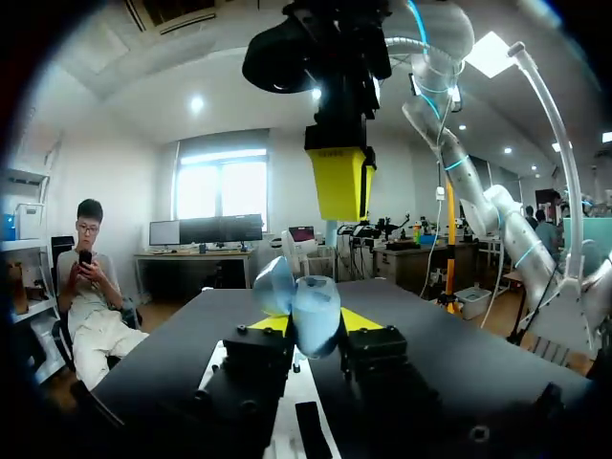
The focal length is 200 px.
**In terms of distance to the camera, which is greater: pixel (x=197, y=226) or the case @ (x=307, y=311)? Reply in plain English.**
Comparing pixel (x=197, y=226) with the case @ (x=307, y=311), the object at greater depth is pixel (x=197, y=226).

**Which is further off, pixel (x=203, y=166) or pixel (x=203, y=331)? Reply in plain English.**
Looking at pixel (x=203, y=166) and pixel (x=203, y=331), the one further back is pixel (x=203, y=166).

**i need the depth for pixel (x=283, y=334)
Reply in plain English.**
The image puts pixel (x=283, y=334) at a depth of 8cm.

**Please compute the straight-line distance between the case @ (x=307, y=311) and pixel (x=203, y=331). Reply in plain English.**
As the crow flies, the case @ (x=307, y=311) to pixel (x=203, y=331) is 39cm.

**For this image, determine the depth of pixel (x=383, y=182). Reply in plain English.**
The depth of pixel (x=383, y=182) is 284cm.

**Tell me how far into the scene pixel (x=209, y=152) sits, measured from the camera. Reply in plain English.**
The distance between the lens and pixel (x=209, y=152) is 260cm.

**What is the Euclidean distance between pixel (x=198, y=286) and pixel (x=209, y=152)? Reply in plain English.**
Pixel (x=198, y=286) and pixel (x=209, y=152) sit about 199cm from each other.

